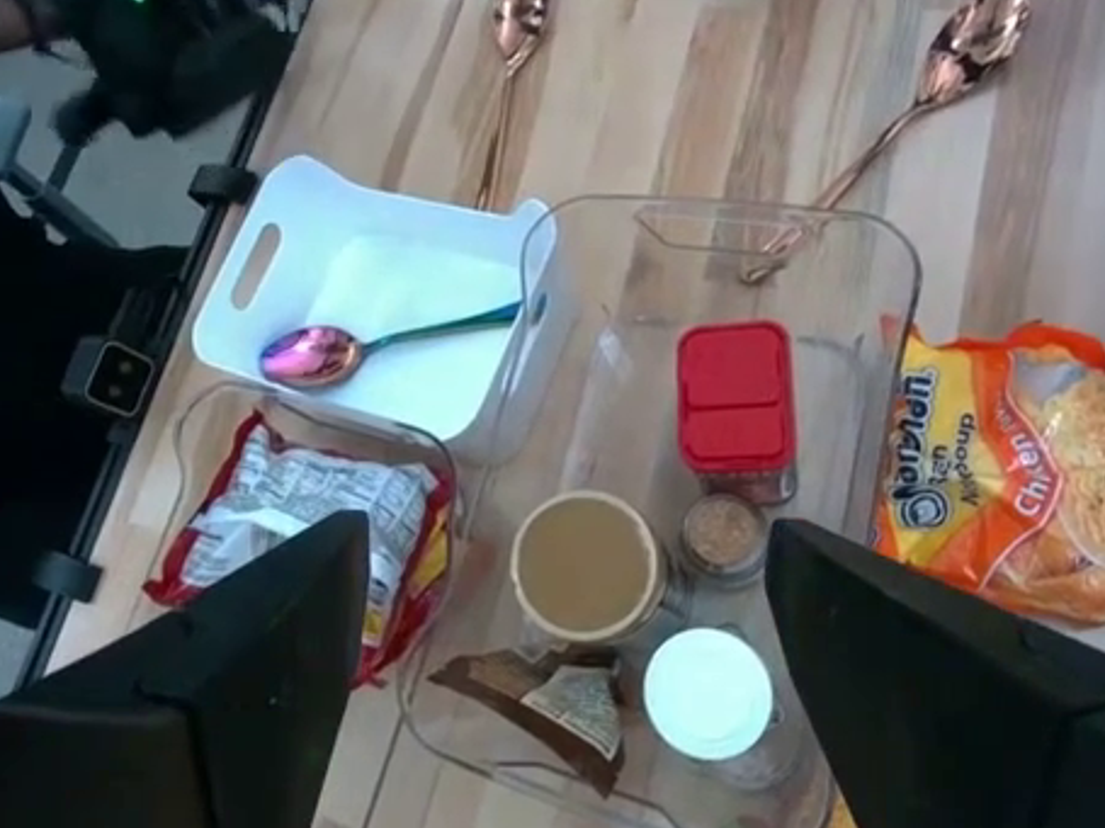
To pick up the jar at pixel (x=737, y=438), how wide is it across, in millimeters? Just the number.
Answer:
47
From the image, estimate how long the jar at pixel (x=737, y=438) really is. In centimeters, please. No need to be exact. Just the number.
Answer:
7
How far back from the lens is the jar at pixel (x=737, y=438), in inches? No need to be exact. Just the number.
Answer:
13
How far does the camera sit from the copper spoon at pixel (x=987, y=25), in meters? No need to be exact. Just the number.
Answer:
0.42
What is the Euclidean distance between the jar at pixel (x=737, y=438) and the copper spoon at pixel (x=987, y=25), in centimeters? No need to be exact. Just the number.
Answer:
28
